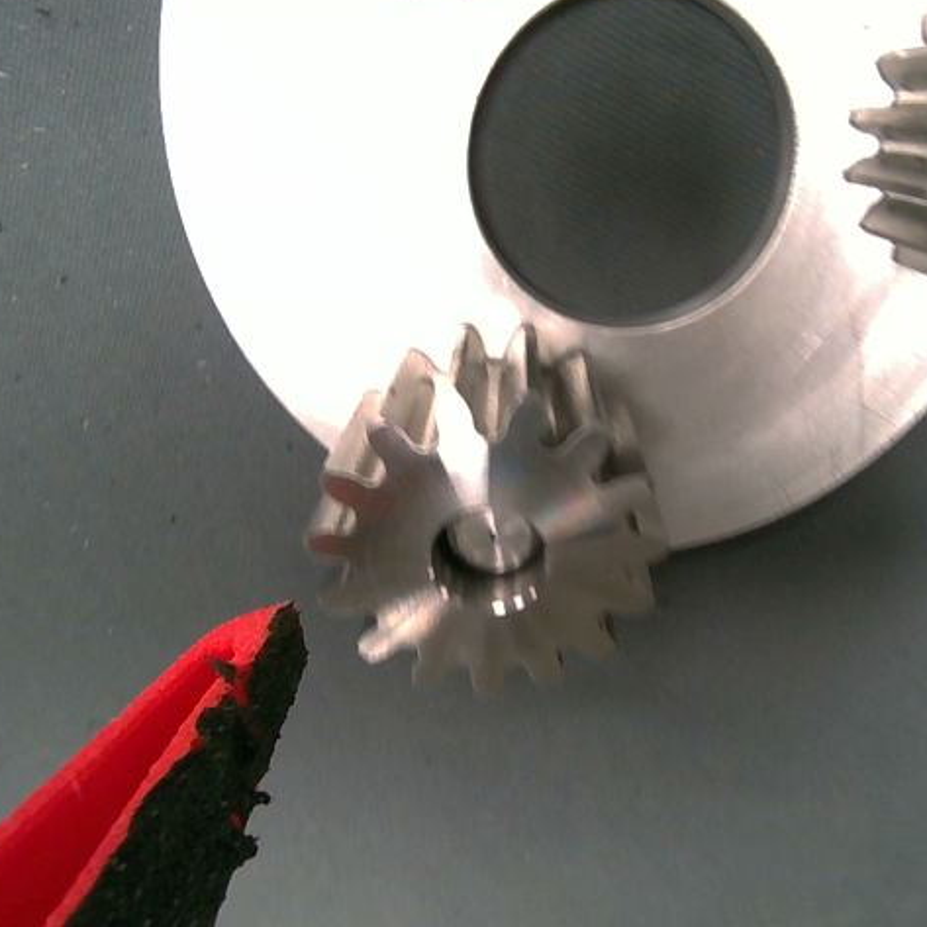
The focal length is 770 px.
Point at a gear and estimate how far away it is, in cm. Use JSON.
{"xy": [485, 514], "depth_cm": 10.5}
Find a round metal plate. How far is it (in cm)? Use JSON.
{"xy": [320, 102], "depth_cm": 10.8}
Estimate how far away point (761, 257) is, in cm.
12.4
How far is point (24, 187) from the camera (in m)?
0.115
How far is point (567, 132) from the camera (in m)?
0.118
